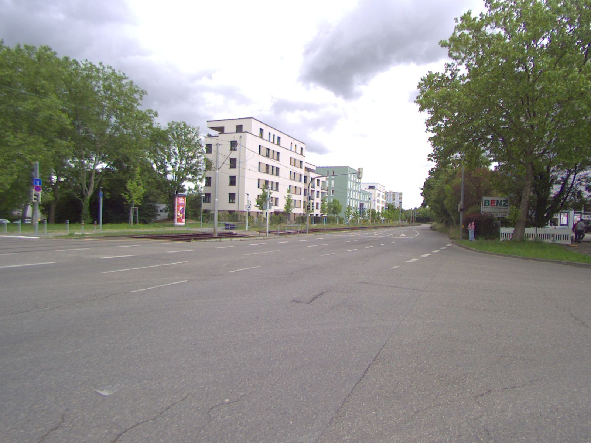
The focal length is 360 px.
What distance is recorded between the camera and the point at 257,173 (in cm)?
6533

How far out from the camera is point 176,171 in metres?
50.3

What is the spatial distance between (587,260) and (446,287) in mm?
9864

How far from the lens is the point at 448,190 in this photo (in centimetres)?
4015

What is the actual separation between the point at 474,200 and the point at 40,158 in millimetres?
41650

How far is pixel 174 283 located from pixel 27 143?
32307mm

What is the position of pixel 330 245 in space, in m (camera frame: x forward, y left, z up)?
(18.69, -1.78, -1.19)

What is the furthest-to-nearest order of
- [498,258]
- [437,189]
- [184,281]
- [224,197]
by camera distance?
1. [224,197]
2. [437,189]
3. [498,258]
4. [184,281]

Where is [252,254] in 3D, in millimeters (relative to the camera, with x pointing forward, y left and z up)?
(13351, 1607, -1172)

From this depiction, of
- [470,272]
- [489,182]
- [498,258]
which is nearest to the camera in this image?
[470,272]

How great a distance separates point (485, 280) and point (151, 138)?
2006 inches

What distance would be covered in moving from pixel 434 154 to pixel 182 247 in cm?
1894

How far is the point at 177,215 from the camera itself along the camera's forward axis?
4793 centimetres

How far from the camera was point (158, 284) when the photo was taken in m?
7.40

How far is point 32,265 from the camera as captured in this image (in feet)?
31.9

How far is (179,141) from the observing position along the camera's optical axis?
54484mm

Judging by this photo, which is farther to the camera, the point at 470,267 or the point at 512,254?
the point at 512,254

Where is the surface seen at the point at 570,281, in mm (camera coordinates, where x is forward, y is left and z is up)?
(9231, -6996, -1459)

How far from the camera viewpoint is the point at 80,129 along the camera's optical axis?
4153 centimetres

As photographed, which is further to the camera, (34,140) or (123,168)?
(123,168)

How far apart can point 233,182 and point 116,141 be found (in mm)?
20545

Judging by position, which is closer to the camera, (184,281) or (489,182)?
(184,281)

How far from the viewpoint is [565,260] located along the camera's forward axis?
47.5 ft
